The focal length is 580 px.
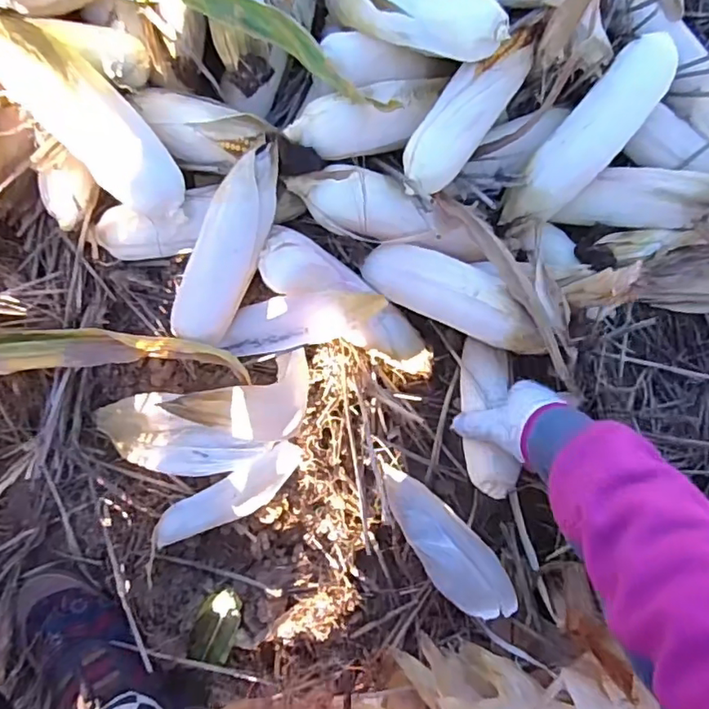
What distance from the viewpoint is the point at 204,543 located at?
1.957ft

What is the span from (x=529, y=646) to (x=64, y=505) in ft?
1.64

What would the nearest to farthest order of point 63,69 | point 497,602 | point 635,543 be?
point 635,543
point 63,69
point 497,602

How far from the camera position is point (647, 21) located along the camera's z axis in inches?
24.54

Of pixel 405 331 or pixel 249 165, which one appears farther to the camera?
pixel 405 331

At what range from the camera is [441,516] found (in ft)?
1.96

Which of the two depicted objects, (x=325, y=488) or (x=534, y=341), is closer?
(x=534, y=341)

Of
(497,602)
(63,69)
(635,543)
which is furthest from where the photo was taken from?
(497,602)

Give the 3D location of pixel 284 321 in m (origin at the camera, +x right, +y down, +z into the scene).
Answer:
(-0.071, -0.034, 0.594)

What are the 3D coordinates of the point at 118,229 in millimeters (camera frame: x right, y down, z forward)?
(-236, -125, 581)

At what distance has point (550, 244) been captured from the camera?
2.025 feet

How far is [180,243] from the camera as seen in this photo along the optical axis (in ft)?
1.91

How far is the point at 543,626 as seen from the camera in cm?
58.3

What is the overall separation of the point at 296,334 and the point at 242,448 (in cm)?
12.5

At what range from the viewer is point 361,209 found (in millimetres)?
566

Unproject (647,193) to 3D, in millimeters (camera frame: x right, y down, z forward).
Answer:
(296, -162, 587)

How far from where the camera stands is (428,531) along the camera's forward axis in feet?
1.97

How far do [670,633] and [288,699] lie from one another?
0.41 metres

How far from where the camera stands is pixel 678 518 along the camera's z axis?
0.36 metres

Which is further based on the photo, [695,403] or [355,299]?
[695,403]

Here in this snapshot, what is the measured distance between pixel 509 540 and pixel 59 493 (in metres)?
0.47

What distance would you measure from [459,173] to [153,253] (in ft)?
1.04

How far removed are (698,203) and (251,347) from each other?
1.540ft
